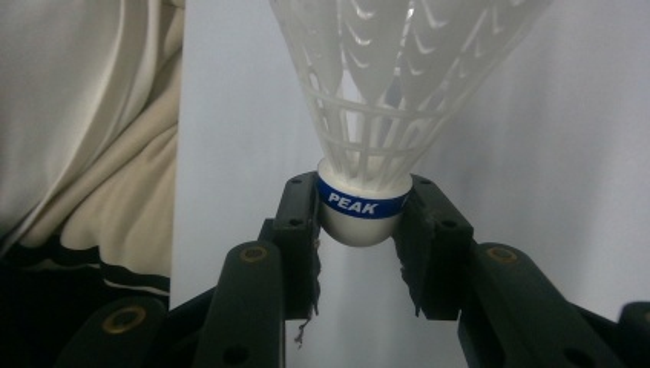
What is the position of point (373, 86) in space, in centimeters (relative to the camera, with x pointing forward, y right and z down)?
(5.1, 0.7, -1.5)

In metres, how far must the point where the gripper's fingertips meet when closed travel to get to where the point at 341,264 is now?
0.068

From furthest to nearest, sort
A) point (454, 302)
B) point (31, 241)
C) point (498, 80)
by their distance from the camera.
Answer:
point (31, 241) → point (498, 80) → point (454, 302)

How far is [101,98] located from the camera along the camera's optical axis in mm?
200

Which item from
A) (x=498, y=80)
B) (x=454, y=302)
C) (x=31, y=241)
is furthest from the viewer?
(x=31, y=241)

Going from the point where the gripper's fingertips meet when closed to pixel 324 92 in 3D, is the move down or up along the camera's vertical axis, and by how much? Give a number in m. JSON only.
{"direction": "up", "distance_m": 0.022}

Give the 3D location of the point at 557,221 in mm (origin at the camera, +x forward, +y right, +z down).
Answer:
(161, 114, 19)

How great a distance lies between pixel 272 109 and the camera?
0.166 meters

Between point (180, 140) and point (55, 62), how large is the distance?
9.2cm

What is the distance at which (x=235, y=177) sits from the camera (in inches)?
6.71

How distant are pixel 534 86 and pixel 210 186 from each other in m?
0.166

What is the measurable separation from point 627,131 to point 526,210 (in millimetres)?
59

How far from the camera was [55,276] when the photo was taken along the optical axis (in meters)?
0.263

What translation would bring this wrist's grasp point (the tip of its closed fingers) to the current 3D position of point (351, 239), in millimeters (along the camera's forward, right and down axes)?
(-34, -2, 7)

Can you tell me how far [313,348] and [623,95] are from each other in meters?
0.195

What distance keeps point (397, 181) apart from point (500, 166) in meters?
0.115

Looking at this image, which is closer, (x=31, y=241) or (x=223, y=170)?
(x=223, y=170)

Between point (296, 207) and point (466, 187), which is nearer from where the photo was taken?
point (296, 207)

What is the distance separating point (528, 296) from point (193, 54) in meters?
0.172

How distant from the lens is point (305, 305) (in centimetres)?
7.0

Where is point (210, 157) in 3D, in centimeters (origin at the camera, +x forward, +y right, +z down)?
(17.0, -5.8, -1.4)

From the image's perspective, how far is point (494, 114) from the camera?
0.522 feet

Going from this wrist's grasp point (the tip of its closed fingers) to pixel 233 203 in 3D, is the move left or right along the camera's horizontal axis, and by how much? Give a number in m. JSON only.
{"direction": "left", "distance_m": 0.055}

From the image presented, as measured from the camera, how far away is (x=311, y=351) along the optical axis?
0.175 meters

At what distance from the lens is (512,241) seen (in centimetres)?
16.3

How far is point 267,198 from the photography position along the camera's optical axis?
0.170 m

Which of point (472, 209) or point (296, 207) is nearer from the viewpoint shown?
point (296, 207)
